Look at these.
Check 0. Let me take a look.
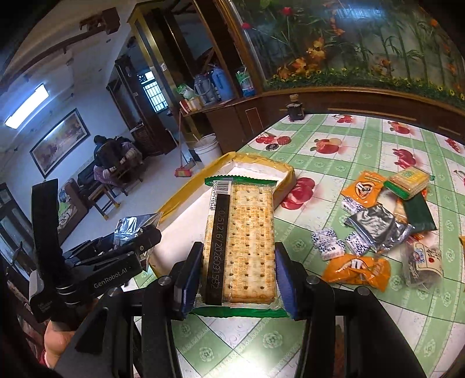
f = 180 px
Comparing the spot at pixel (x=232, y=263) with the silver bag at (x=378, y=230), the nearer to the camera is the spot at pixel (x=232, y=263).
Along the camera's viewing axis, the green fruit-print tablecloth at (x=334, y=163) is 34 cm out.
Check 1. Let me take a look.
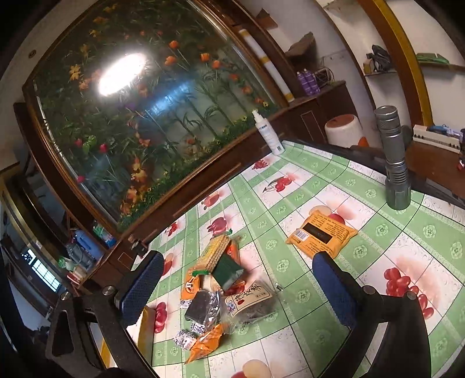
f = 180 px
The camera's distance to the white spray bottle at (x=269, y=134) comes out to 56 cm.
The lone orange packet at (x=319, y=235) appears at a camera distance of 25 cm.
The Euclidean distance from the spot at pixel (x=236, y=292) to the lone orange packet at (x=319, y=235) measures 17 cm.
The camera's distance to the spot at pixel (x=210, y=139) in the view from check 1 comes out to 131 cm.
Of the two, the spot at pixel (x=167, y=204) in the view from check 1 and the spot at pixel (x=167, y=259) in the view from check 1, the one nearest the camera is the spot at pixel (x=167, y=259) in the view from check 1.
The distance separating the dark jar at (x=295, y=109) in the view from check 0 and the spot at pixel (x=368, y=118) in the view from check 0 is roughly 26 cm.
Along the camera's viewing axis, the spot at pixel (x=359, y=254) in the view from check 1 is 20 cm out.
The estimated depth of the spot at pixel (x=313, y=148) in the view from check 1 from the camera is 46 cm.
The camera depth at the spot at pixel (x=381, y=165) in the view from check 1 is 26 cm.
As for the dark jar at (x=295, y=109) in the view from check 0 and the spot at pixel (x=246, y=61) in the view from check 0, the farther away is the spot at pixel (x=246, y=61) in the view from check 0.
